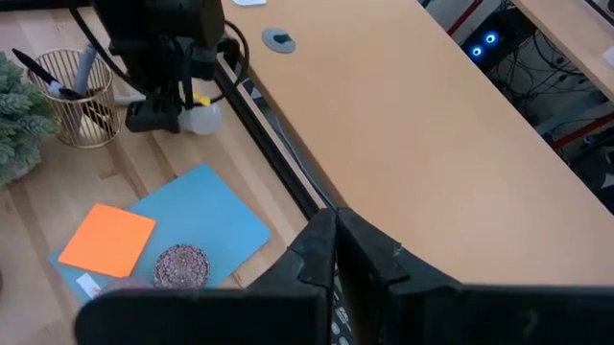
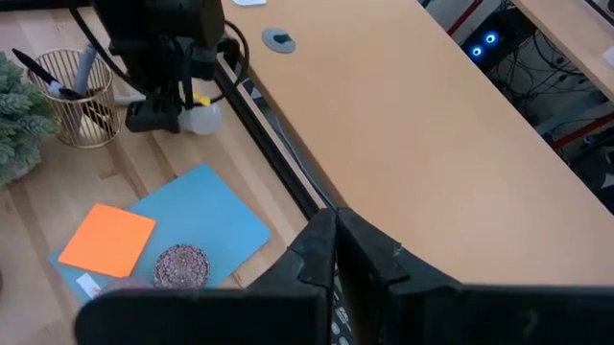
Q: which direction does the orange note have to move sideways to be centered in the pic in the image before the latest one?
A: right
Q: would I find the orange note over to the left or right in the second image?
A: left
